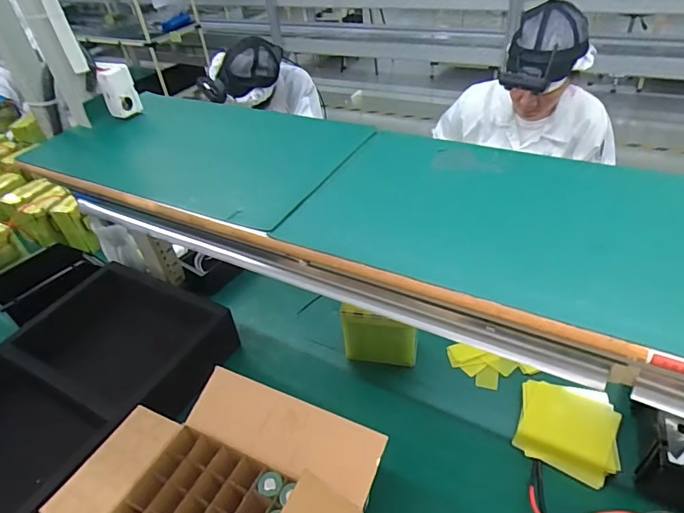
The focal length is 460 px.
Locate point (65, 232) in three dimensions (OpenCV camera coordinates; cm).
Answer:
(-77.1, -6.6, 127.3)

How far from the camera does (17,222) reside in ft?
4.29

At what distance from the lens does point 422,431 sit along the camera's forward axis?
78.3cm

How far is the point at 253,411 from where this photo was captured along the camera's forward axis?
660 millimetres

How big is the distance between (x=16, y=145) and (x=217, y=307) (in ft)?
4.54

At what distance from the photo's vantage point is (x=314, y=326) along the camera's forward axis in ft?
3.26

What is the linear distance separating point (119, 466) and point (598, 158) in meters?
1.22

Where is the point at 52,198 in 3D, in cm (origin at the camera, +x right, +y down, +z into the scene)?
(-80.8, -16.1, 127.5)

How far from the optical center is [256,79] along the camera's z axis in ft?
4.19

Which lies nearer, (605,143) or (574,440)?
(574,440)

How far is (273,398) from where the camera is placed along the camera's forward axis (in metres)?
0.66

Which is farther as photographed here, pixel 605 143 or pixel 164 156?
pixel 605 143

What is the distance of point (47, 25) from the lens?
73.9 centimetres

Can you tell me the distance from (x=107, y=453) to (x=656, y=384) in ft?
2.27

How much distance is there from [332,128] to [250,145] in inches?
5.37

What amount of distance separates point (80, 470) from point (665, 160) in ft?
9.31

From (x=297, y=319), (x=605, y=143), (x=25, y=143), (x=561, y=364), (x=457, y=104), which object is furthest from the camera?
(x=25, y=143)

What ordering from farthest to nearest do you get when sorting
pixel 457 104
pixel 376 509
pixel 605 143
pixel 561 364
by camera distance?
pixel 457 104 > pixel 605 143 > pixel 376 509 > pixel 561 364

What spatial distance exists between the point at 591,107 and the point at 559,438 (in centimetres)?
80.0

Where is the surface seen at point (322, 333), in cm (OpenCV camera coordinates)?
(-4.2, 16.6, 98.1)

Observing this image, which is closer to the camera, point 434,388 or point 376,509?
point 376,509

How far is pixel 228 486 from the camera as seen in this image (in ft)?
2.02

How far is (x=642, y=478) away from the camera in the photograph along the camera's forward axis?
683 mm
